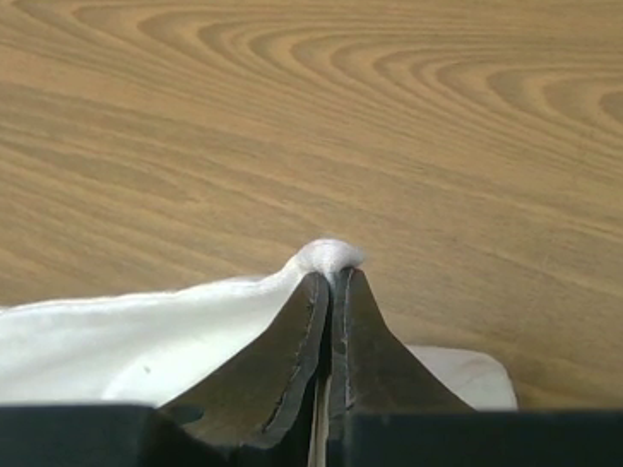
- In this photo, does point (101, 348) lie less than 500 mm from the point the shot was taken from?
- Yes.
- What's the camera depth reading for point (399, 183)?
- About 249 mm from the camera.
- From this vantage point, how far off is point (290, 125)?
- Estimated at 275 mm.
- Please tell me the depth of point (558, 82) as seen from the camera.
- That's 236 mm.
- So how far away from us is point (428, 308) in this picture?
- 232 mm.
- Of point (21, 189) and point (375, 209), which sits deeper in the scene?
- Looks like point (21, 189).
